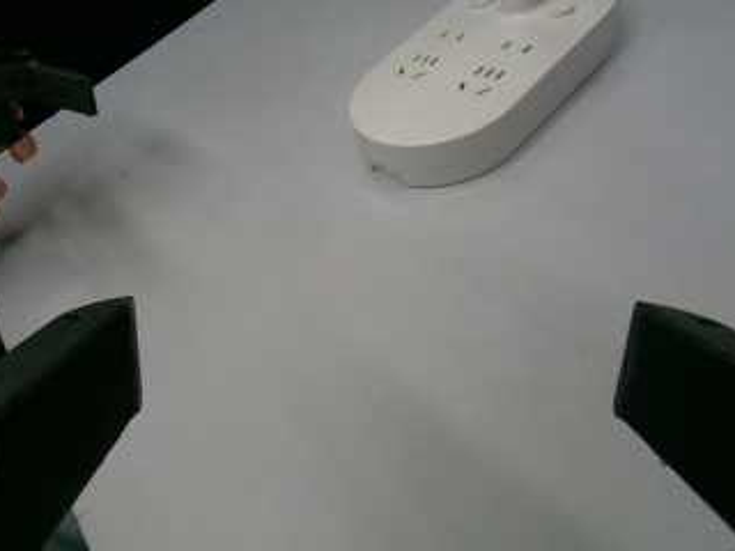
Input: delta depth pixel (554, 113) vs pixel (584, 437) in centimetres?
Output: 10.1 centimetres.
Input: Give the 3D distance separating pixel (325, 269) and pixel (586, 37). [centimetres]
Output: 18.2 centimetres.
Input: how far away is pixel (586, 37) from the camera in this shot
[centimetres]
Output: 26.8 centimetres.
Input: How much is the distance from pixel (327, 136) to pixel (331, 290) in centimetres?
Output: 12.6 centimetres.
